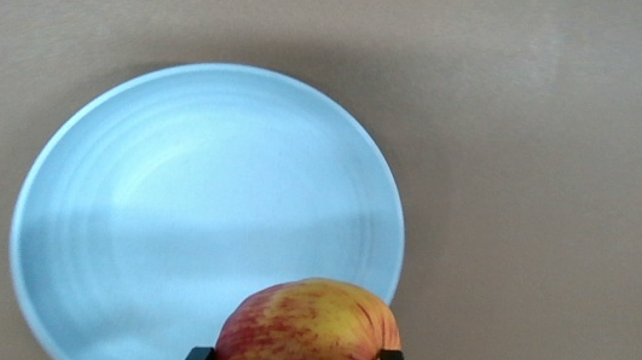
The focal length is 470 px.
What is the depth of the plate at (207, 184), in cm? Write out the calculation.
Actual size ≈ 19.1 cm
Opposite edges: (15, 286), (375, 145)
Size in the image = √((375 - 15)² + (286 - 145)²) = 387 px
Depth = focal length · actual size / size in the image = 470 · 19.1 / 387 = 23.2 cm
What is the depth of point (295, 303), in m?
0.150
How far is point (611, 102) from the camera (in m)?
0.304
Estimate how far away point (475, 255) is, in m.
0.318
